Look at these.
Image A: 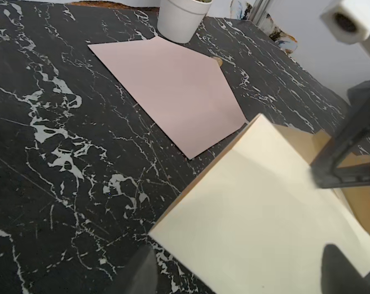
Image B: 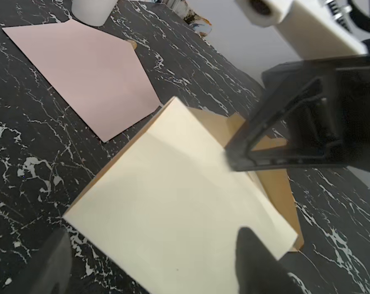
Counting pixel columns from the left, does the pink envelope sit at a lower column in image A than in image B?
no
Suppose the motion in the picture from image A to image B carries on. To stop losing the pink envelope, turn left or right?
left
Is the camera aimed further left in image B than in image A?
no
